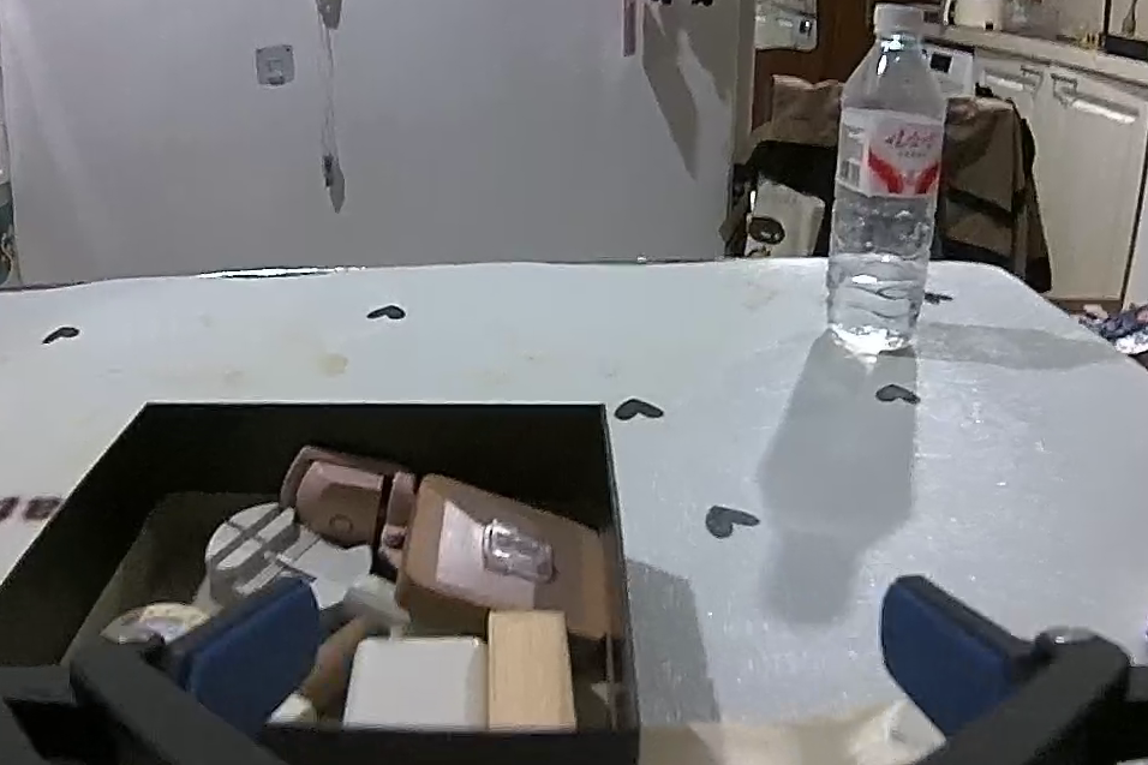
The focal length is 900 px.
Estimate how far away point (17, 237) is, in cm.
119.0
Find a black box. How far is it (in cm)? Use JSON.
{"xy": [124, 541], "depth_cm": 31.3}
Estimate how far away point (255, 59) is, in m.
1.148
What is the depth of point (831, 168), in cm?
119.9
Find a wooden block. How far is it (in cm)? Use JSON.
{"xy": [531, 693], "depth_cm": 24.2}
